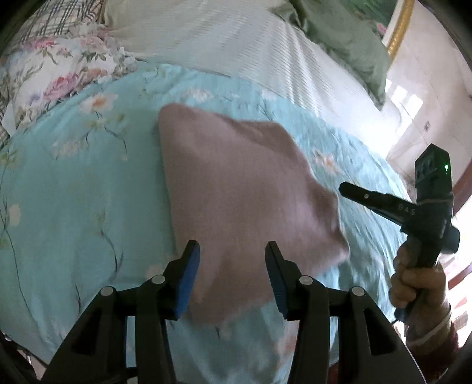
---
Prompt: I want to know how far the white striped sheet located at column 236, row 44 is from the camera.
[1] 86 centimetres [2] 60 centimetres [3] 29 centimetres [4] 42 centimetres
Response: [4]

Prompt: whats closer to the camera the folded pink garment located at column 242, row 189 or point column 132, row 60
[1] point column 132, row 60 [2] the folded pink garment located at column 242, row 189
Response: [2]

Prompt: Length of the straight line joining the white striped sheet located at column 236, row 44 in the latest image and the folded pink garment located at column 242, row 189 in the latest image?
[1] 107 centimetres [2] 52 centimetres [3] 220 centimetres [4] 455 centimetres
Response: [2]

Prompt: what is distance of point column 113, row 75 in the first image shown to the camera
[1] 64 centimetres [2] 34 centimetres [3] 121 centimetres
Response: [2]

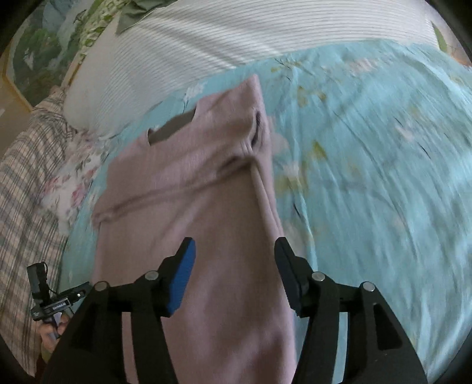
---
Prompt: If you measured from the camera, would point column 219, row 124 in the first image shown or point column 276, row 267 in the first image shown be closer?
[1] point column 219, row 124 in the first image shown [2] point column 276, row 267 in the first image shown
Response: [2]

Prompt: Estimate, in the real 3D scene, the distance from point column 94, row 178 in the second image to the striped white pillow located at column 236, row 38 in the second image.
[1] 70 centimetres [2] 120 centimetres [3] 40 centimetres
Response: [1]

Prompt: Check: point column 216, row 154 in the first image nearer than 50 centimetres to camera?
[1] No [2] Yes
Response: [2]

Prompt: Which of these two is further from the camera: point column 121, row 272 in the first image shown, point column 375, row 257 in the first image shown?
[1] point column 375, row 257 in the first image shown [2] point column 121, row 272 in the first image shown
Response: [1]

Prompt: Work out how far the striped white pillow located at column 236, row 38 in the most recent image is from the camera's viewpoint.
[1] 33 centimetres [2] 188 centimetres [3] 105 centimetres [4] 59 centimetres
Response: [1]

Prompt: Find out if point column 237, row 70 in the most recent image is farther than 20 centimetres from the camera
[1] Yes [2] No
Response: [1]

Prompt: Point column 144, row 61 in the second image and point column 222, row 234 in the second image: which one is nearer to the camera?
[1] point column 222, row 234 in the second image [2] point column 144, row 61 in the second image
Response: [1]

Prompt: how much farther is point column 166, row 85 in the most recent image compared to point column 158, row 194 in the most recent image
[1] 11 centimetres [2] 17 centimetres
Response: [2]

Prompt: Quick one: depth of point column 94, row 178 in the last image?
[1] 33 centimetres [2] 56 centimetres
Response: [2]

